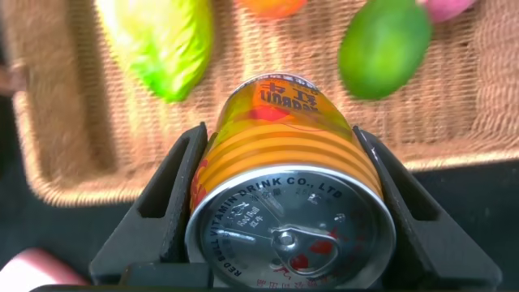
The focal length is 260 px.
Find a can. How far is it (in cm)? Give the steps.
Location: (290, 229)
Edge pixels: (193, 180), (379, 180)
Size in the image = 379 - 193 = 186 px
Real size ≈ 6.3 cm
Depth = focal length * real size / size in the image = 260 * 6.3 / 186 = 8.8 cm
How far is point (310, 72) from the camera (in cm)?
25.3
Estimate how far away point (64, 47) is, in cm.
23.0
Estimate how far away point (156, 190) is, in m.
0.093
